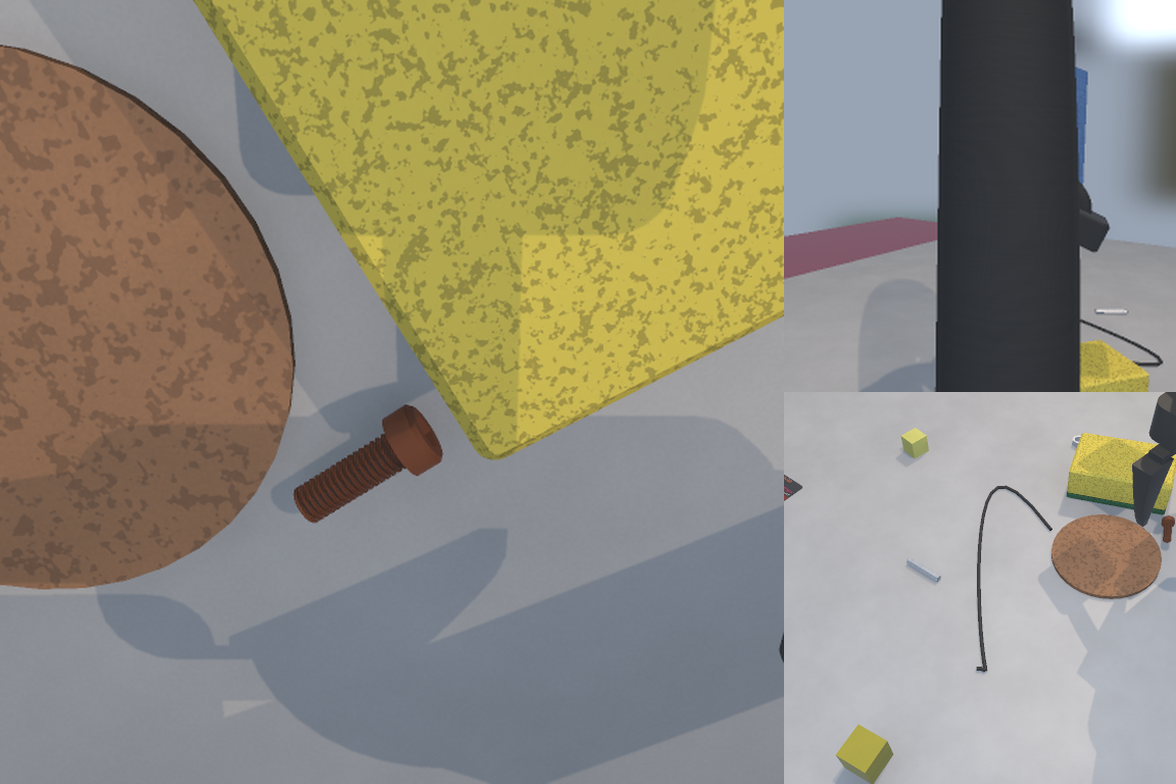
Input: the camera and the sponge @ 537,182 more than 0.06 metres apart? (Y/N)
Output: Y
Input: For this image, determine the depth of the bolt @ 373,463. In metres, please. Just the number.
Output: 0.139
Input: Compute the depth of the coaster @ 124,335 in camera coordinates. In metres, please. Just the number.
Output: 0.135
